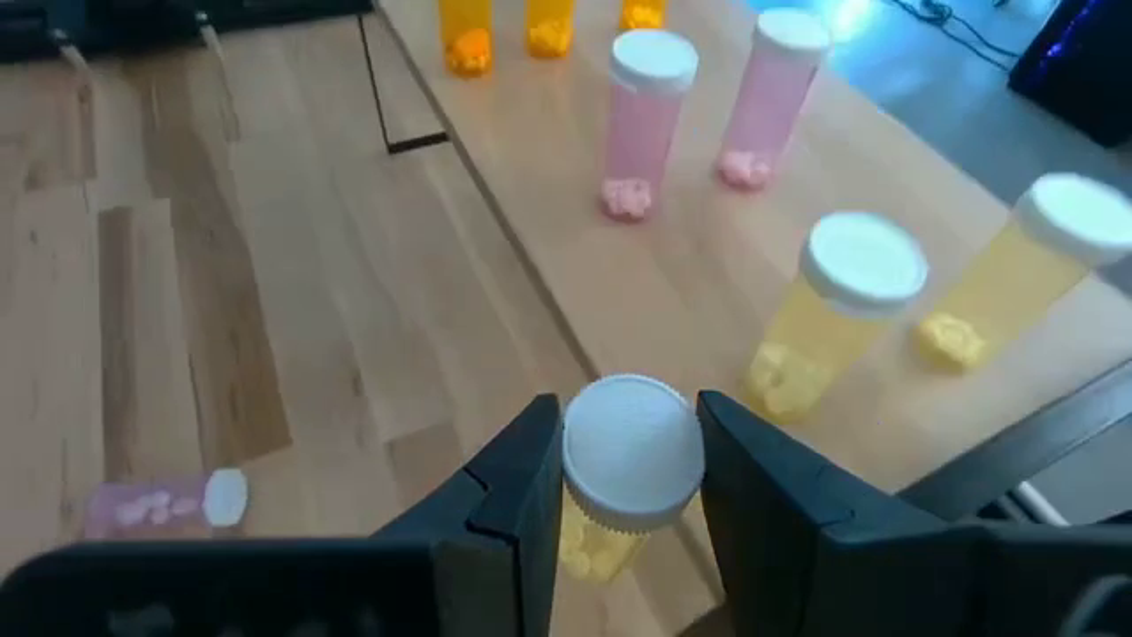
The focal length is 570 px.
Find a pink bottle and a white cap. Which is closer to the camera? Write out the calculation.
Pink bottle: at (791, 41), depth ≈ 18.3 cm
White cap: at (630, 436), depth ≈ 9.5 cm
Compare the depths: 9.5 < 18.3
Answer: white cap
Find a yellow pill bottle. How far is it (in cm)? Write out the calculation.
Pixel: (862, 264)
Endpoints: (790, 285), (863, 352)
Size in pixels = sqrt((863 - 790)^2 + (352 - 285)^2) = 99 px
Physical size ≈ 2.4 cm
Depth = focal length * physical size / size in pixels = 570 * 2.4 / 99 = 13.8 cm
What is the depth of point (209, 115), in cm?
46.3
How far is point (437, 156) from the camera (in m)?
0.45
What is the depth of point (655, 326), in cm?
18.9
